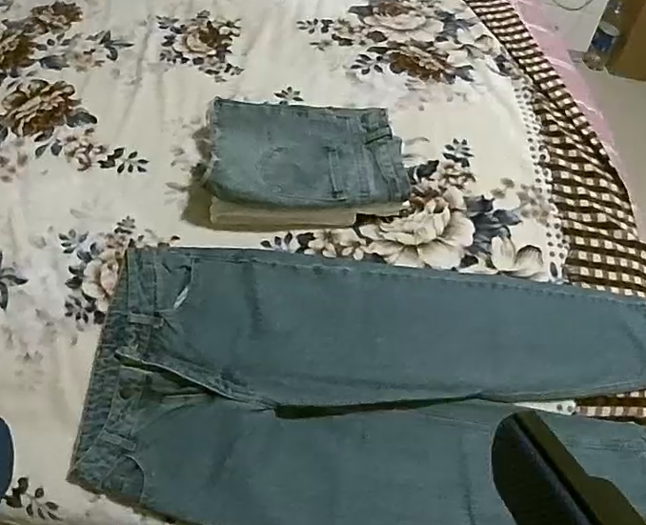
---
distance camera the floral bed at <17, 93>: 90.2 centimeters
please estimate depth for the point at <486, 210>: 86.1 centimeters
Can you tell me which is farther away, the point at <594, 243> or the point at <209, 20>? The point at <209, 20>
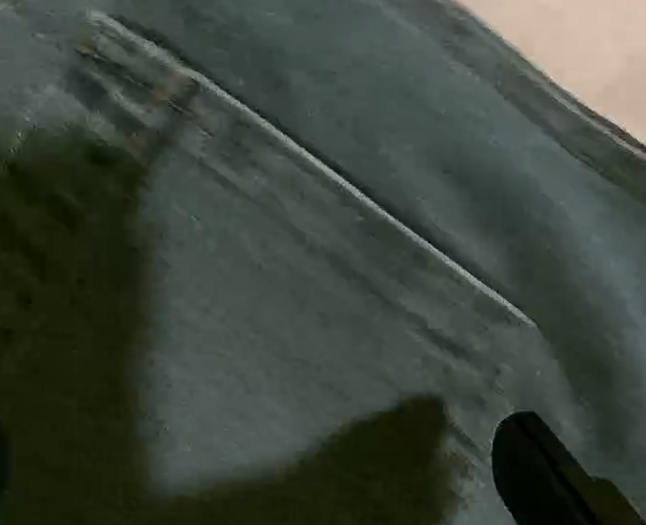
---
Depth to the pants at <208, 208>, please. 12.2 centimeters
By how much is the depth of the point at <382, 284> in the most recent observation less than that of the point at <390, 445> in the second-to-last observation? 56.7 centimeters
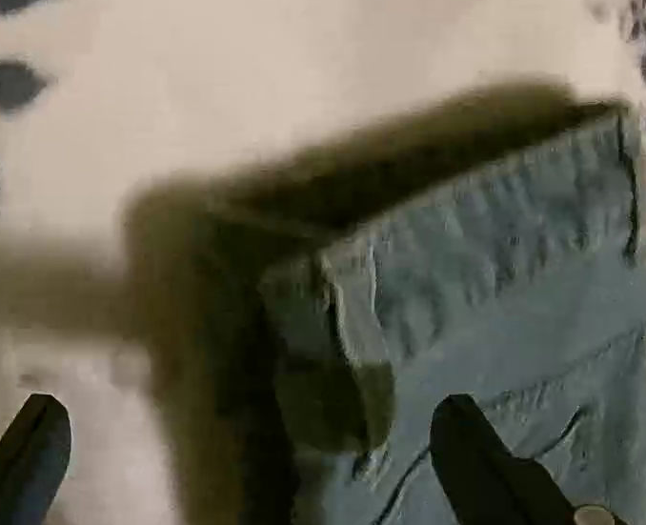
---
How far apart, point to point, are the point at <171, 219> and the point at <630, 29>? 22.4 centimeters
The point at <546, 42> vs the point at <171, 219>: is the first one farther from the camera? Yes
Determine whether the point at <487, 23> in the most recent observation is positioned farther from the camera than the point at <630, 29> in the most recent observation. No
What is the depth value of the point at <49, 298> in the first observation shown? 72.7 centimeters
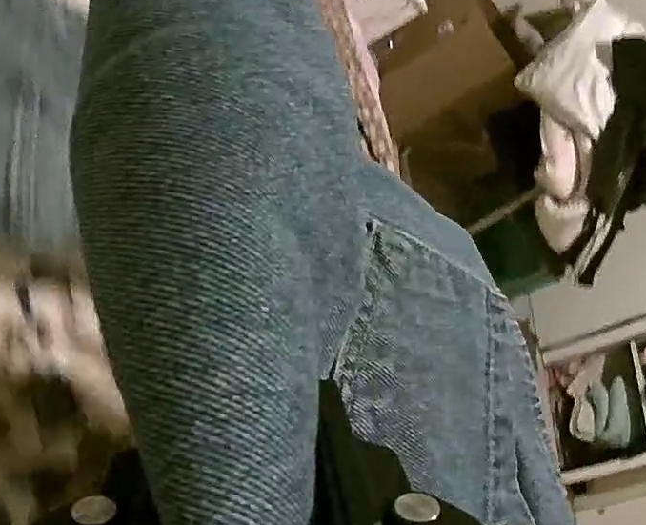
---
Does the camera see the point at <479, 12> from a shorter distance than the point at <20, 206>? No
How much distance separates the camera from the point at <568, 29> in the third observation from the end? 14.2 centimeters
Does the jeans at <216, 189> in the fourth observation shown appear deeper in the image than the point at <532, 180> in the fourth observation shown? No
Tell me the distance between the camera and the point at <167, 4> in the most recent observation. 10.2 centimeters
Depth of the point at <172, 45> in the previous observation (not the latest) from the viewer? 11.8 centimeters
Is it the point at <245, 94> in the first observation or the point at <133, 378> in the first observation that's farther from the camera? The point at <245, 94> in the first observation
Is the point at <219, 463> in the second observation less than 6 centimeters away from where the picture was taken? No
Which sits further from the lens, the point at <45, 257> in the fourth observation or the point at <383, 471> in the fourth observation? The point at <45, 257> in the fourth observation
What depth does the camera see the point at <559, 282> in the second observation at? 12.9 centimeters
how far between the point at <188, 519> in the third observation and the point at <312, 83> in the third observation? 10.9 centimeters
